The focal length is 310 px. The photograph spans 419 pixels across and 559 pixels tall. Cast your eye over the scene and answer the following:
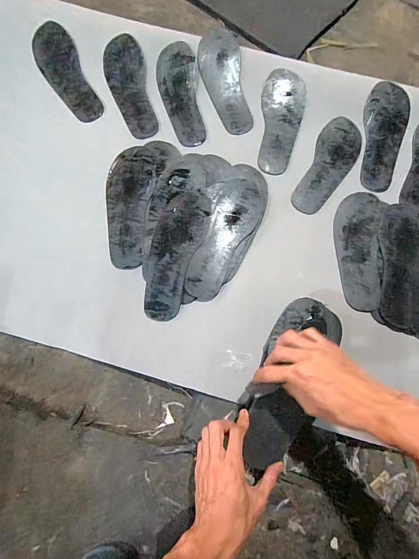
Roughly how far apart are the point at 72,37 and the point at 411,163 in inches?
29.67

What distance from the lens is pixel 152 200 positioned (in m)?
0.591

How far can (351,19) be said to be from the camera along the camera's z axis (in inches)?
27.26

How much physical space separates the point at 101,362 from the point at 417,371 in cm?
55.7

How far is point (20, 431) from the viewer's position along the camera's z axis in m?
0.511

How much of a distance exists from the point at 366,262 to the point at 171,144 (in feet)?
1.455

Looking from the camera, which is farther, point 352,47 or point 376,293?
point 352,47

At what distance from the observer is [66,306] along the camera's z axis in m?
0.572

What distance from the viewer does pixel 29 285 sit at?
22.56 inches

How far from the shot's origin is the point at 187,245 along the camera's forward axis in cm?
56.0

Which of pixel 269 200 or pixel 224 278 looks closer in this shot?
pixel 224 278

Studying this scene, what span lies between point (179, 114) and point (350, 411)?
0.622 meters

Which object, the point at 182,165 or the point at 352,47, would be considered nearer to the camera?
the point at 182,165

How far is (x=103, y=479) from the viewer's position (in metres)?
0.503

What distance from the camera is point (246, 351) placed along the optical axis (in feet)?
1.712

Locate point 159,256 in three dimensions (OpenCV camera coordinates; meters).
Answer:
(-0.091, -0.042, 0.558)

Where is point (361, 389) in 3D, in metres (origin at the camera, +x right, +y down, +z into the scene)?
(0.168, 0.121, 0.338)

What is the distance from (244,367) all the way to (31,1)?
86.4 centimetres

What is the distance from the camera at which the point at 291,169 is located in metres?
0.629

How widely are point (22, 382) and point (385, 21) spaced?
1.051m

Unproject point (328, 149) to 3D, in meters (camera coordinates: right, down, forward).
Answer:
(0.247, -0.269, 0.634)
